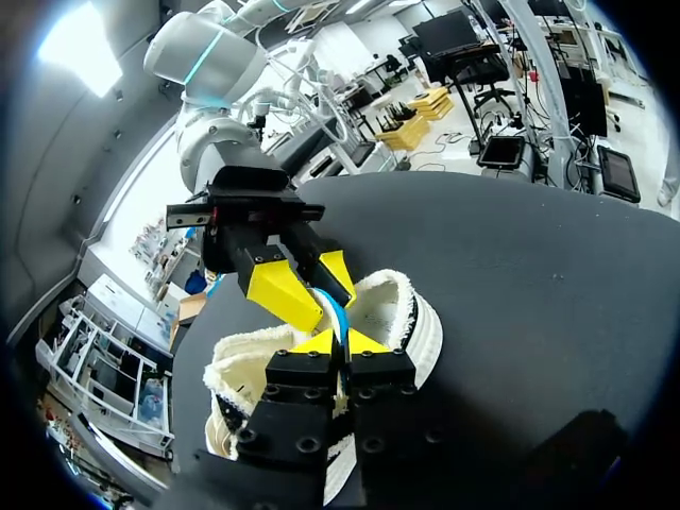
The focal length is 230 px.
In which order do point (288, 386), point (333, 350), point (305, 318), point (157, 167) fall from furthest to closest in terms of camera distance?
point (157, 167)
point (305, 318)
point (333, 350)
point (288, 386)

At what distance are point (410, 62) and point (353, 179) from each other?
19.330 ft

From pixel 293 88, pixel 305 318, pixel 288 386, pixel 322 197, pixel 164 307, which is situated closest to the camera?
pixel 288 386

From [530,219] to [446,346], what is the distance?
13.0 cm

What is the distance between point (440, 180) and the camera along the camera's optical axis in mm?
248

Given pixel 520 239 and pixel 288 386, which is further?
pixel 520 239

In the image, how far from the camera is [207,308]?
484 mm

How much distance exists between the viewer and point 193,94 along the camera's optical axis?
18.3 centimetres

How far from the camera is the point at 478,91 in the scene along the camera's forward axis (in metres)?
1.474

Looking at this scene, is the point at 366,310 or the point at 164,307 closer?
the point at 366,310

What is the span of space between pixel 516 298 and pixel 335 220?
0.887ft

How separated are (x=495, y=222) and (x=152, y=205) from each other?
16.236 ft

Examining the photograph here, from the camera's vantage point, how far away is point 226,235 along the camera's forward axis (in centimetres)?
14.6

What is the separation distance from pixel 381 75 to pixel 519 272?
6.012 metres

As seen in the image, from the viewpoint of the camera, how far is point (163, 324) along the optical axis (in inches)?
109.33

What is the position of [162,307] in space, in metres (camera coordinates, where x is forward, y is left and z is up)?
(2.507, 2.724, -0.872)

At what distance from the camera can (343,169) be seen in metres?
1.753

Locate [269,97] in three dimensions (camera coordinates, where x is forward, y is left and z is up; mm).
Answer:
(1041, 425, 892)

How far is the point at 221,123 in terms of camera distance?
178 mm

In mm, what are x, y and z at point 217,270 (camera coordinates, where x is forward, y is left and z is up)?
(179, 112, -18)

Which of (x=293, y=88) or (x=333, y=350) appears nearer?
(x=333, y=350)

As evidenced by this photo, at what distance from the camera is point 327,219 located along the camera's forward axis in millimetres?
359

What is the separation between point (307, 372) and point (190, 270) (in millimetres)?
4653
